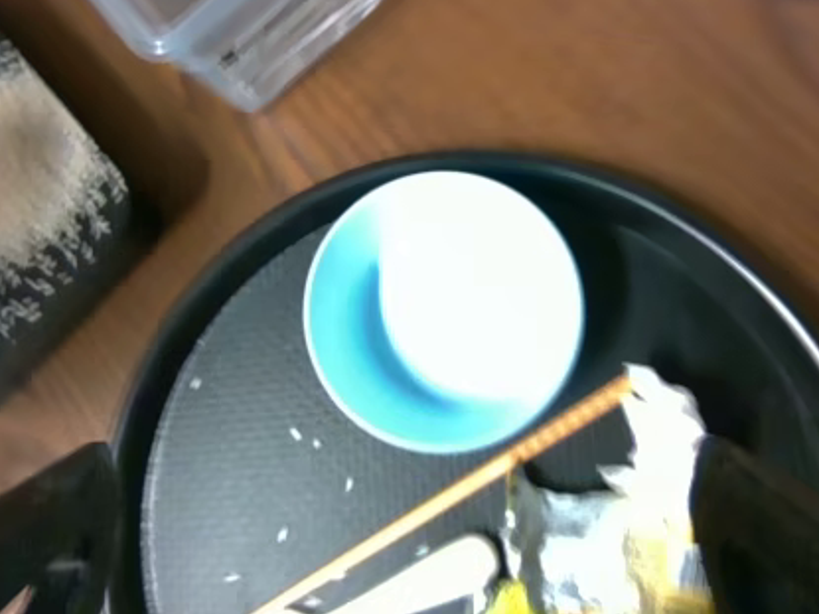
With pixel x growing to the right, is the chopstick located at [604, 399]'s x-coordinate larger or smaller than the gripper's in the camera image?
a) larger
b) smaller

a

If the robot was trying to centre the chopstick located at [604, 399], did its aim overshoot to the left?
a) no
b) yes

b

